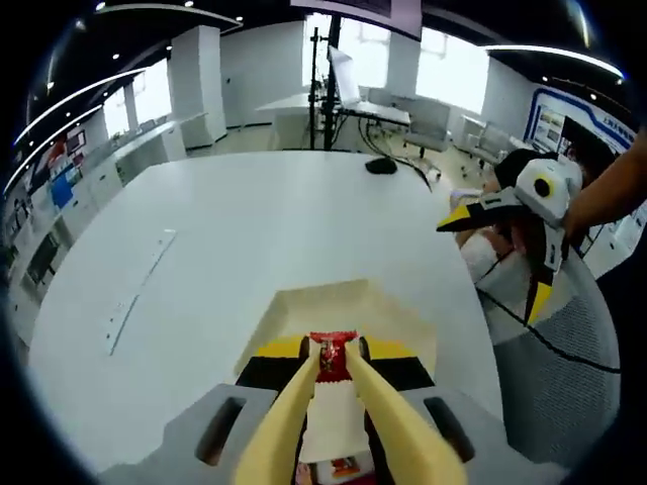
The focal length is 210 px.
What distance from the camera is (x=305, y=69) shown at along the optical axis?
10.200 feet

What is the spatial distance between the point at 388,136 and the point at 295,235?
148.59 inches

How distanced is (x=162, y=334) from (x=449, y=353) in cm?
39.3

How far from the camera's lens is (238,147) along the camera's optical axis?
3.002 metres

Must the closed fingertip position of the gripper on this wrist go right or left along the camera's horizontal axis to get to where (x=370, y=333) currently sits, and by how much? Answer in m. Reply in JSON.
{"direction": "right", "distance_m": 0.048}

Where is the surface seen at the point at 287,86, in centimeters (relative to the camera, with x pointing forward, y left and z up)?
(336.2, 90.5, 319.4)

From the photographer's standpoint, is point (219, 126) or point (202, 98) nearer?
point (202, 98)

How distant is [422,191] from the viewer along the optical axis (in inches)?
19.88

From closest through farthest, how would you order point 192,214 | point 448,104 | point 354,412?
point 354,412
point 192,214
point 448,104

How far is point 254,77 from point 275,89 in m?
0.573

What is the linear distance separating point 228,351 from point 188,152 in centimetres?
436.6

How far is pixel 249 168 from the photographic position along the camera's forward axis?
581 mm

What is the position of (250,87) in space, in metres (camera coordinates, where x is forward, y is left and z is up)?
(3.308, 1.715, 3.286)

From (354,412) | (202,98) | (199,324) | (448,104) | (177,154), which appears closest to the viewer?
(354,412)

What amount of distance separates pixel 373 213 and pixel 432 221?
12.7 cm

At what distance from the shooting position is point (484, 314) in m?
0.261

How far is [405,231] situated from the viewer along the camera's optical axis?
0.385 meters

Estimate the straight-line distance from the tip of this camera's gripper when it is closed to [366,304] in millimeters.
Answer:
146

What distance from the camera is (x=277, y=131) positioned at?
1.870 metres

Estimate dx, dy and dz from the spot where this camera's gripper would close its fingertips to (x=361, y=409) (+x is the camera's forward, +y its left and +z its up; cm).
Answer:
(4.8, -3.2, -12.0)

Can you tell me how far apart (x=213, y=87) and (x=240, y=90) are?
2.420 feet

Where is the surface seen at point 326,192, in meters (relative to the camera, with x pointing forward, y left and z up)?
(0.477, 0.015, 0.120)

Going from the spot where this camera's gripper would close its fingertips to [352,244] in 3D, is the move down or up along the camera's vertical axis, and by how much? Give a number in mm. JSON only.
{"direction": "up", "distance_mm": 52}

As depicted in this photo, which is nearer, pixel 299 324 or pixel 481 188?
pixel 299 324

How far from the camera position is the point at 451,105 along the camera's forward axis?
327.1 cm

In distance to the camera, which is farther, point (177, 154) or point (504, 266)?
point (177, 154)

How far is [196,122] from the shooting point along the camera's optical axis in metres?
2.807
